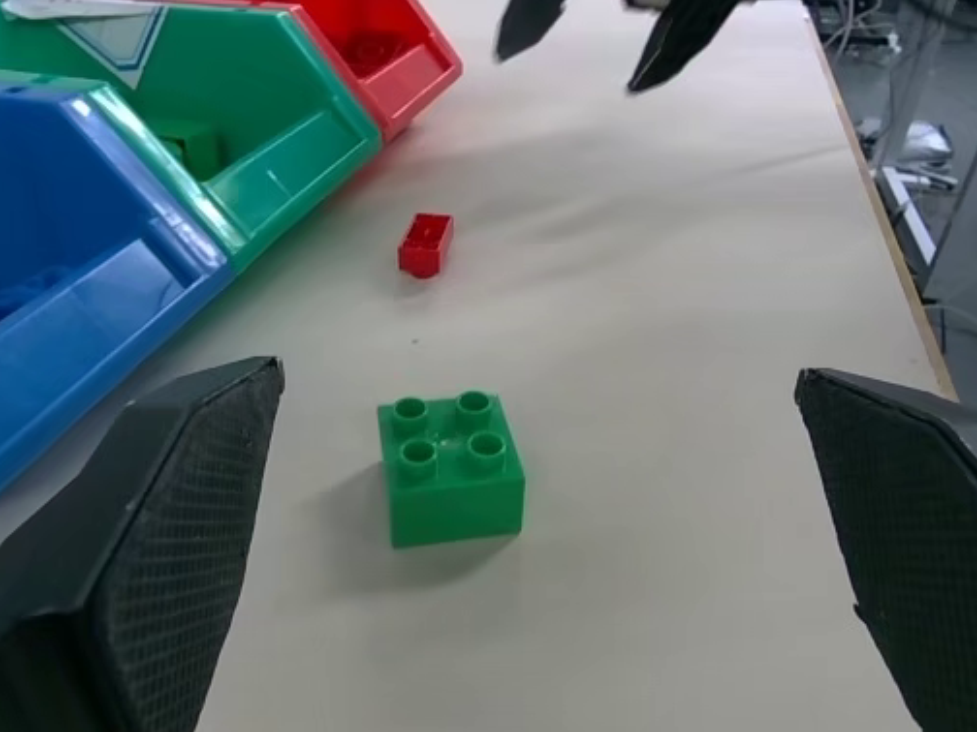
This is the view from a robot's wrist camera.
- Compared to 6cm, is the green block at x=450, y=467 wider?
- no
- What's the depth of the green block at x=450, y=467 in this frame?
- 18.0cm
